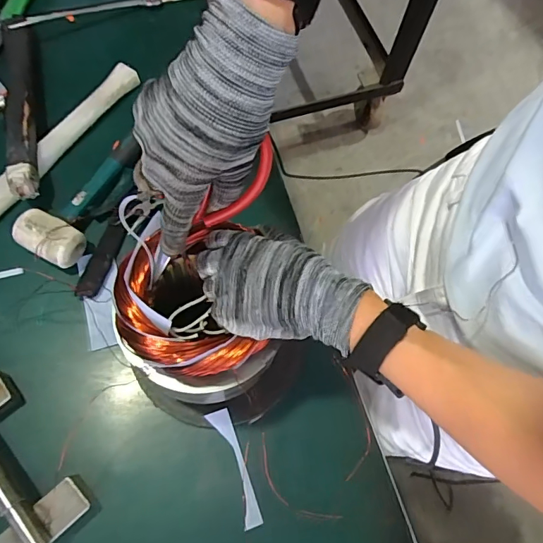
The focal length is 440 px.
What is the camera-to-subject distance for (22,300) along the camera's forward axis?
0.50 metres

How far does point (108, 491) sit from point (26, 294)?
237 millimetres

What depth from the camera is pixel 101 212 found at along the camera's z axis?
55.0 cm

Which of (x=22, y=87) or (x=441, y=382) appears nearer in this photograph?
(x=441, y=382)

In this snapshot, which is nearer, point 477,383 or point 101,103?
point 477,383

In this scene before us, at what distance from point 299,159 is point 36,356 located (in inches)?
44.87

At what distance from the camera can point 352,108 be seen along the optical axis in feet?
4.84

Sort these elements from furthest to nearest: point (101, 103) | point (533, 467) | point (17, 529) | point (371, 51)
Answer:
point (371, 51)
point (101, 103)
point (17, 529)
point (533, 467)

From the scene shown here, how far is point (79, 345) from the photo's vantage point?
496mm

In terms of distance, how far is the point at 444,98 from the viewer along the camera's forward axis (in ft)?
5.11

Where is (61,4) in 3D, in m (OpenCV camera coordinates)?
(-0.309, -0.393, 0.658)

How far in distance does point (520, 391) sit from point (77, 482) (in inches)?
15.88

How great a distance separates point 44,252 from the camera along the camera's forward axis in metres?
0.50

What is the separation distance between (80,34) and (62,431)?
0.55m

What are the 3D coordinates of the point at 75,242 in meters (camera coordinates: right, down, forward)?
(-0.223, -0.032, 0.500)

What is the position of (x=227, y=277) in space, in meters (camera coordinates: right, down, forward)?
(-0.034, 0.005, 0.337)

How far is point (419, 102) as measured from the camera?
1.55m

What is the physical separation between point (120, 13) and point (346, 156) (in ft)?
3.05

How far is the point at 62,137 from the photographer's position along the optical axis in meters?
0.57

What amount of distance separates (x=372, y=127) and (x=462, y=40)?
1.852ft

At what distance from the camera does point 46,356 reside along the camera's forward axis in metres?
0.49

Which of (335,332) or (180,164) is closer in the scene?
(180,164)

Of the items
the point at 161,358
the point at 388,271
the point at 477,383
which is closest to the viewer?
the point at 477,383
